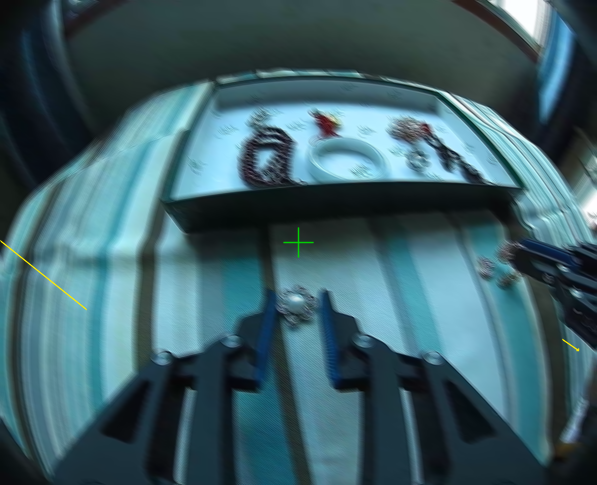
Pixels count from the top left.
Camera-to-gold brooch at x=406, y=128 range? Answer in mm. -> 214
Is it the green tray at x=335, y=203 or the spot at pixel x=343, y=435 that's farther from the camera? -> green tray at x=335, y=203
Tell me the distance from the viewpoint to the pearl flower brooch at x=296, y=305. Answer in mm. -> 124
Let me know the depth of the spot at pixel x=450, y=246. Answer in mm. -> 152
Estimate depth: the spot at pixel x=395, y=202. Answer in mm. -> 152
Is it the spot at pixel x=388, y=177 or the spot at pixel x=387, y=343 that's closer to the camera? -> spot at pixel x=387, y=343
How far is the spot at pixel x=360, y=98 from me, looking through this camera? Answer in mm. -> 269
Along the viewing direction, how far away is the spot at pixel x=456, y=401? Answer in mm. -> 46
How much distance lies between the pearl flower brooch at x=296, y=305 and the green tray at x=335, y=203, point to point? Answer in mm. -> 69
